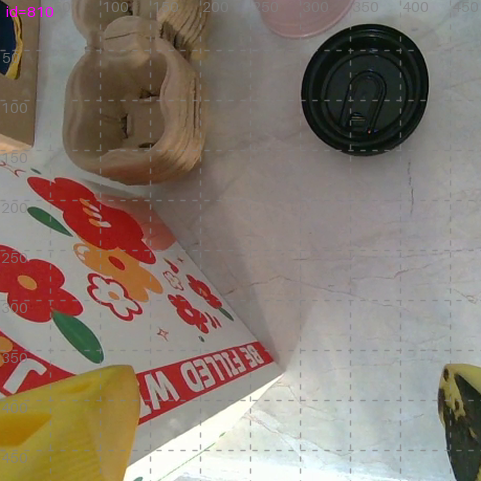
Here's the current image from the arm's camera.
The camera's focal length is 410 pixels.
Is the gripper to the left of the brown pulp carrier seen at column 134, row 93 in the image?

No

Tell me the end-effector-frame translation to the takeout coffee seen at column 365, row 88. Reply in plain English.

Expressed in the hand's own frame, the displacement to the takeout coffee seen at column 365, row 88 is 6.0 cm right, 3.2 cm up and 25.7 cm forward.

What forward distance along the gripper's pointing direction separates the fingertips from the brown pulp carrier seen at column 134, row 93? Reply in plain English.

For the fingertips to be even with the brown pulp carrier seen at column 134, row 93, the arm must advance 30.0 cm.

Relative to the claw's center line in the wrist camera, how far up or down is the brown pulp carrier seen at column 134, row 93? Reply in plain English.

Measured in the wrist cam image, the brown pulp carrier seen at column 134, row 93's vertical distance from the end effector's aim line is 2.3 cm up.

